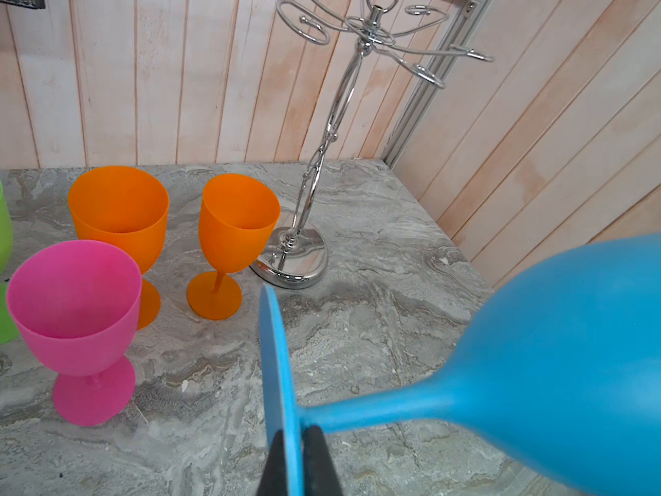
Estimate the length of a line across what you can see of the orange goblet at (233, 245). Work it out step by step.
Actual size: about 18.4 cm
Endpoints: (222, 319), (245, 175)
Size in the image = sqrt((245 - 222)^2 + (319 - 175)^2) = 146 px
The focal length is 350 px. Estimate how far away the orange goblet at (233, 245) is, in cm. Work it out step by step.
Distance from the camera = focal length * actual size / size in the image = 350 * 18.4 / 146 = 44.1 cm
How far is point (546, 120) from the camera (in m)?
0.66
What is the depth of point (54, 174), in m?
0.52
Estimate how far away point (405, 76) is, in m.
0.79
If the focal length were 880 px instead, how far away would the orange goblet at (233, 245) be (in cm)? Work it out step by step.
Distance from the camera = focal length * actual size / size in the image = 880 * 18.4 / 146 = 110.9 cm
